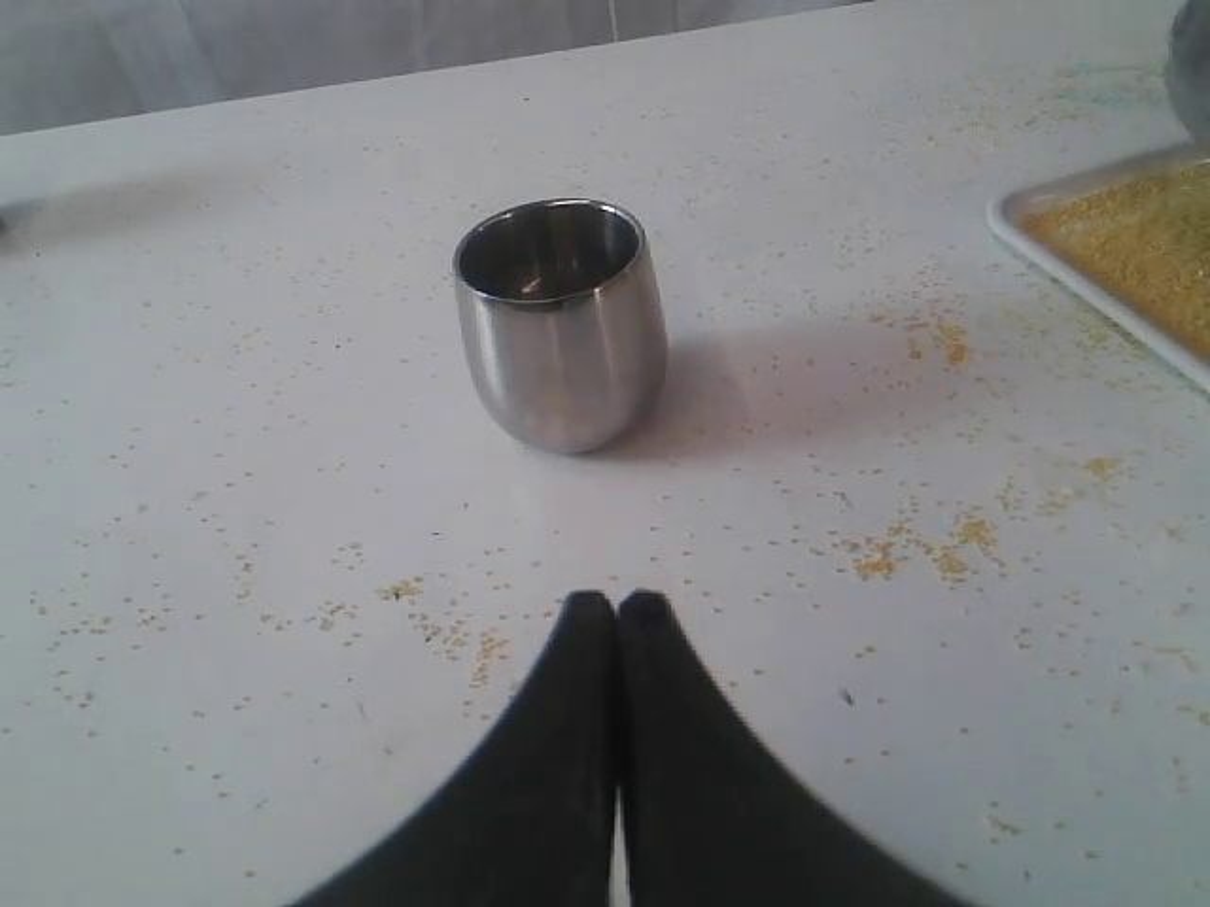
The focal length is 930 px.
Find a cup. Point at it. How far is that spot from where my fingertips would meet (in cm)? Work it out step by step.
Where the fingertips would meet: pixel (614, 659), depth ≈ 12.0 cm
Cup: pixel (562, 348), depth ≈ 31.2 cm
Forward = object depth − fingertip depth = 31.2 − 12.0 = 19.2 cm
Right of the fingertips ≈ -1.5 cm
Down from the fingertips ≈ -5.3 cm
Straight-line distance = √(forward² + right² + down²) = √(19.2² + (-1.5)² + (-5.3)²) = 20.0 cm
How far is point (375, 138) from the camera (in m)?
0.60
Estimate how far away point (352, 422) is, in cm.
38.3
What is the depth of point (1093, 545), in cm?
29.5
